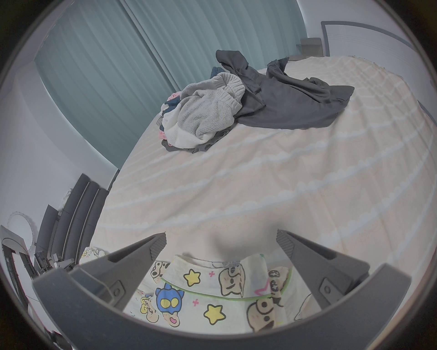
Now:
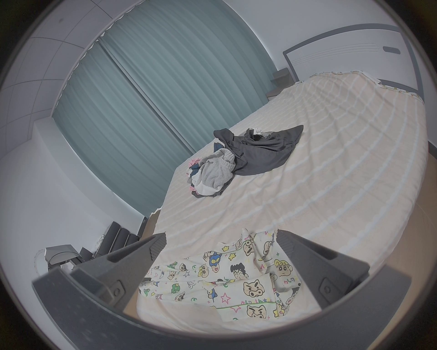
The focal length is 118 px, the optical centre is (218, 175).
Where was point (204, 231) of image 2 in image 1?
[165, 213]
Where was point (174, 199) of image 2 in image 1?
[141, 150]
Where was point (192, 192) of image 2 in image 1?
[163, 141]
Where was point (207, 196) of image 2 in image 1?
[182, 150]
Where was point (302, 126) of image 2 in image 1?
[352, 89]
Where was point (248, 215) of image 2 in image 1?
[260, 206]
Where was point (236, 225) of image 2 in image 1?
[229, 221]
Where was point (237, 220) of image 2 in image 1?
[233, 210]
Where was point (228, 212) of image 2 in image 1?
[216, 187]
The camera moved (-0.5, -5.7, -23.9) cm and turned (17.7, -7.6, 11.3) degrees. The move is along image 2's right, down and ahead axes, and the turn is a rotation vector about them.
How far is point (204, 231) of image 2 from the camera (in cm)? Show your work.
Match in image 1: (165, 213)
Lens distortion: too large to triangulate
Depth ≈ 43.9 cm
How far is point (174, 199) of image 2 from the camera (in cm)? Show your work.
Match in image 1: (141, 150)
Lens distortion: too large to triangulate
Depth ≈ 84.1 cm
